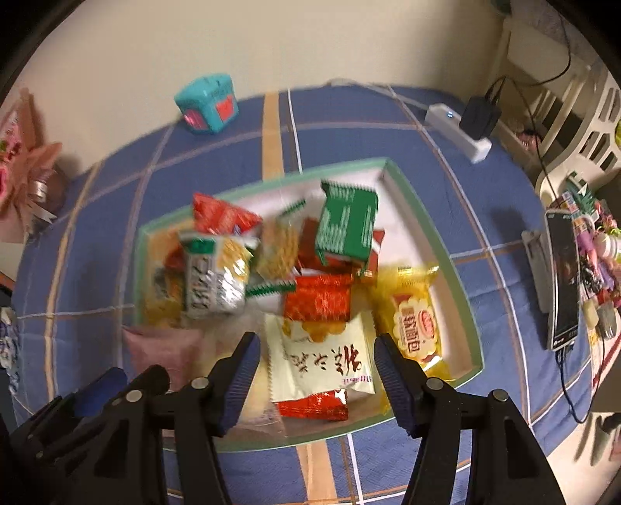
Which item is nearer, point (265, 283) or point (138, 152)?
point (265, 283)

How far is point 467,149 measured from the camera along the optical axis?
0.272 meters

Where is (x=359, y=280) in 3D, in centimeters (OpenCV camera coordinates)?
(3.7, 0.6, 19.6)

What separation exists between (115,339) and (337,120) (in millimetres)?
421

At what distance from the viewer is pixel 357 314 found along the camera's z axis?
181 millimetres

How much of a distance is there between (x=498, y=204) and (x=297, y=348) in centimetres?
31.2

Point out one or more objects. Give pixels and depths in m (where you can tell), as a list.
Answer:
- phone (563, 280)
- yellow packet (415, 323): 0.149 m
- charger (480, 118): 0.220 m
- teal cube (208, 105): 0.265 m
- green-rimmed white tray (435, 237): 0.198 m

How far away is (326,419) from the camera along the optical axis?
165 mm

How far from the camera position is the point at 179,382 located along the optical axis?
0.447 feet

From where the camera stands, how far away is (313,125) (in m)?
0.301

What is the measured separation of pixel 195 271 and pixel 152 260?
0.065m

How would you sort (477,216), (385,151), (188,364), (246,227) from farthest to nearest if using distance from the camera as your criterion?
1. (385,151)
2. (477,216)
3. (246,227)
4. (188,364)

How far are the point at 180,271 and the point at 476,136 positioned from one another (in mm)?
412

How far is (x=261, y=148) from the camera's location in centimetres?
28.6

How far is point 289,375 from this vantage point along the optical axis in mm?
160

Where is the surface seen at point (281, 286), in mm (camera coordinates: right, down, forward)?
(-25, 10, 179)

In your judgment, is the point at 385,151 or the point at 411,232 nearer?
the point at 411,232

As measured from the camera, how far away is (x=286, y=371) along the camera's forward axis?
0.160m
